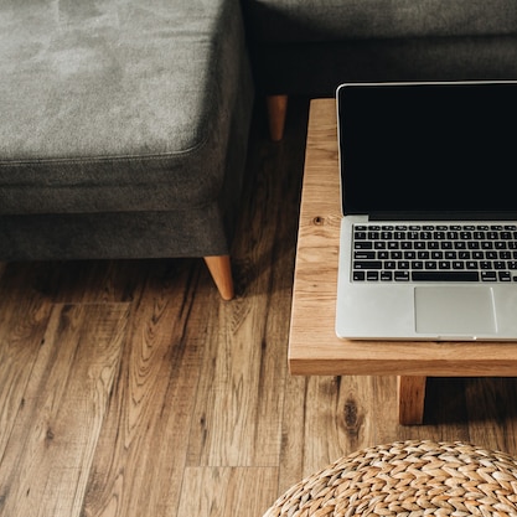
Q: How far back from the lens is the laptop hinge at x=449, y=216?
A: 143cm.
Q: How long is it, the laptop trackpad at x=455, y=311?
A: 11cm.
Q: What is the maximum extent of the keyboard key at x=445, y=277?
A: 9cm.
